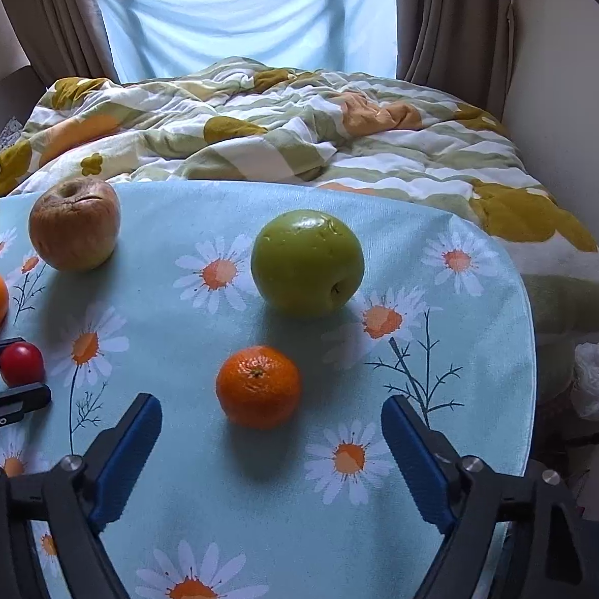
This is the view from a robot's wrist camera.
Q: I'm wondering whether the mandarin at 258,390 is less wide than 0.05 m.
A: yes
Q: Of the mandarin at 258,390 and the red cherry tomato at 21,365, which is a longer way from the camera?
A: the red cherry tomato
